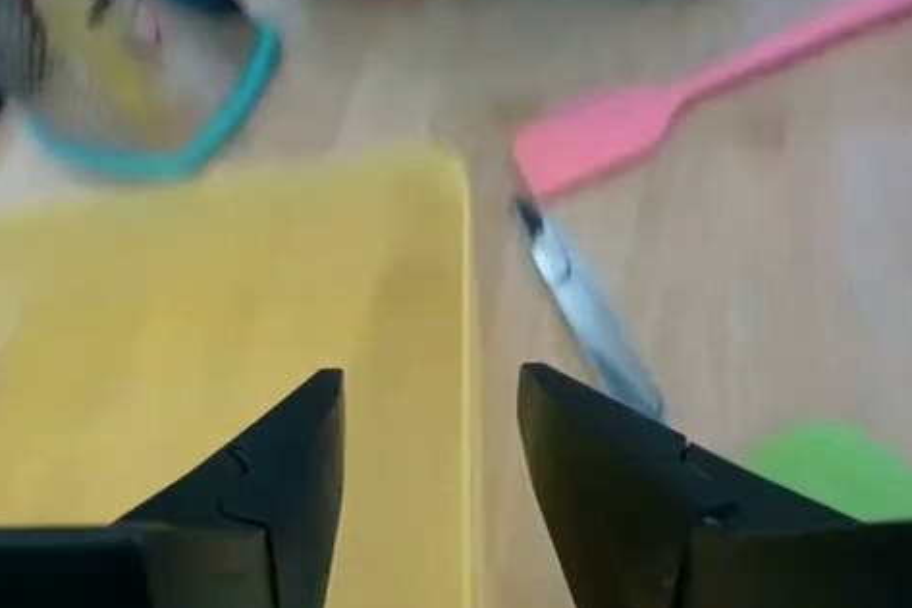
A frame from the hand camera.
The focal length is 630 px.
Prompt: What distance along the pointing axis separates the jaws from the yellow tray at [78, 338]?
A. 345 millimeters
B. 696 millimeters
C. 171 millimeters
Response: C.

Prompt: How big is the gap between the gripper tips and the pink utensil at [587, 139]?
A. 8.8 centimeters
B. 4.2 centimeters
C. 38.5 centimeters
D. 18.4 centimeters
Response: D.

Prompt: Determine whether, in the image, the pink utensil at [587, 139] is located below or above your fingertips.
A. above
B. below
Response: A.

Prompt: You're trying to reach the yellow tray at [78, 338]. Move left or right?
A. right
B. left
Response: B.

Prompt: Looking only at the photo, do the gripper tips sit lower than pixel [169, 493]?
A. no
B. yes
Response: A.

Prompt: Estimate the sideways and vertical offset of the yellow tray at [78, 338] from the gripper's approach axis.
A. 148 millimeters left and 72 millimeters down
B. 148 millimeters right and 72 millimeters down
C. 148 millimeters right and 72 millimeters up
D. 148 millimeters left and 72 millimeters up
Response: A.

